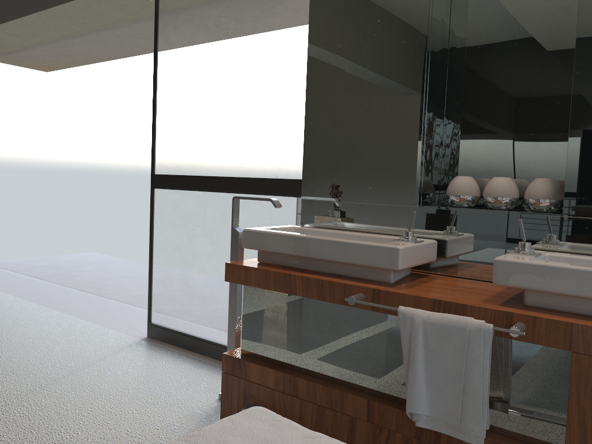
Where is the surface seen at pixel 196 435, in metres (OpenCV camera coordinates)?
(-0.17, 0.37, 0.86)

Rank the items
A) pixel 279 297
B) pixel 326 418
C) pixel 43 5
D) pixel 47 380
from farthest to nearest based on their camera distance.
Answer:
pixel 43 5
pixel 47 380
pixel 279 297
pixel 326 418

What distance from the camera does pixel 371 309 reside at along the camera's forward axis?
1799mm

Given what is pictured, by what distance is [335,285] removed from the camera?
6.18 ft

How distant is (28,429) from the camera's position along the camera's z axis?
6.96 feet

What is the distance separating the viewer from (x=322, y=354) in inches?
78.2

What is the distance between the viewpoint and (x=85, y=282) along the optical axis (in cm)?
506

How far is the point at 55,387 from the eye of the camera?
8.37 ft

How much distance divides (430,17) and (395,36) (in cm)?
16

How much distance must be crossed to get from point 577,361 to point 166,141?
17.4ft

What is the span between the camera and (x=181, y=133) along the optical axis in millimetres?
5857

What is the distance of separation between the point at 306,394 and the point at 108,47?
426cm

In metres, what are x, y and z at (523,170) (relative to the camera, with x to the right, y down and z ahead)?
(0.94, -0.19, 2.13)

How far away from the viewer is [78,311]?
397 centimetres

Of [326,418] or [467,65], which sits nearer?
[326,418]

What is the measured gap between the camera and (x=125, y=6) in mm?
3792

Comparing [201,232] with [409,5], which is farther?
[201,232]

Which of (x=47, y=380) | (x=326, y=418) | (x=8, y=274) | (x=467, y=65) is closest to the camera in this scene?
(x=326, y=418)

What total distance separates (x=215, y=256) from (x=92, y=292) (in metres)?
1.32

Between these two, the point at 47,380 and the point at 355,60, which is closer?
the point at 355,60

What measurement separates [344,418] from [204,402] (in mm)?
849

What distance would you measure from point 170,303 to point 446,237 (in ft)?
24.3

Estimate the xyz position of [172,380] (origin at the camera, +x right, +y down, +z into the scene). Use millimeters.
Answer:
(-650, 860, 2701)
